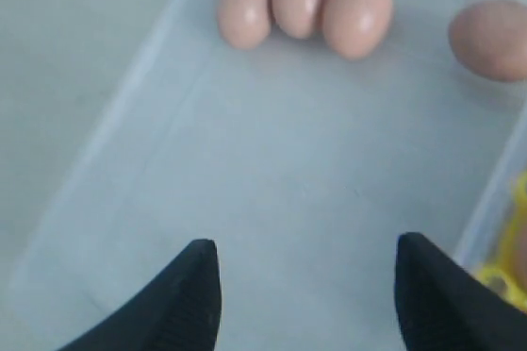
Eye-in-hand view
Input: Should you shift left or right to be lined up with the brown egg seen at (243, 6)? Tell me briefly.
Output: To line up with the brown egg seen at (243, 6), the gripper must shift left.
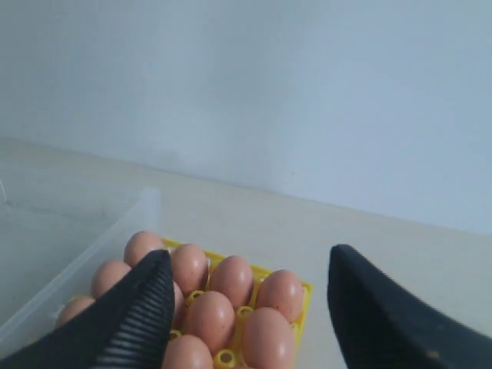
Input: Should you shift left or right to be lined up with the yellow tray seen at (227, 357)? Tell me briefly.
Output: To line up with the yellow tray seen at (227, 357), the gripper must shift left.
